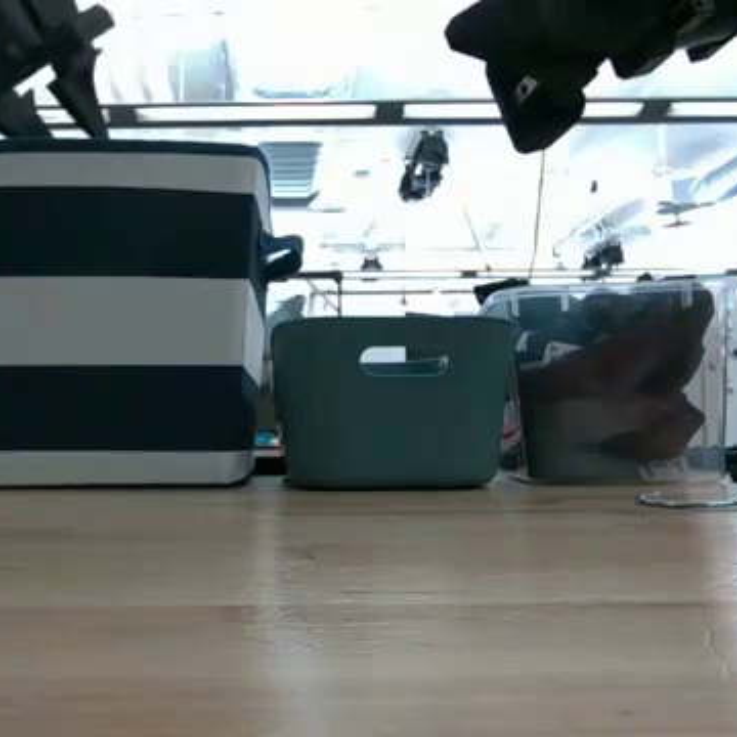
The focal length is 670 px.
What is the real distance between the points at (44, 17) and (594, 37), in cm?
45.3
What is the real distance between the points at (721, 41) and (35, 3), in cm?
49.2
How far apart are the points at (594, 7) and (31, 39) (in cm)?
44.1
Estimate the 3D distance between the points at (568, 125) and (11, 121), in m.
0.47
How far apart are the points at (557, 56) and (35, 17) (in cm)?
43.7
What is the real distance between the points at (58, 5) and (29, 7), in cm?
3.4
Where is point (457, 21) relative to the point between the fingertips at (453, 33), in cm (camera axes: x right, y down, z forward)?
0.0, -0.3, -0.5
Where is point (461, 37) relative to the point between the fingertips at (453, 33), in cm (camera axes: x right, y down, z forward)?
0.2, 0.4, -0.5
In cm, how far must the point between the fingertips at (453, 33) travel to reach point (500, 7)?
2.1
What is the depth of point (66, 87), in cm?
53.8
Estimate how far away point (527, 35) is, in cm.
28.0
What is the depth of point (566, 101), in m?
0.33
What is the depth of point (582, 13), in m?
0.28
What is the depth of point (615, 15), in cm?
27.3
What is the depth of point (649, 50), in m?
0.31
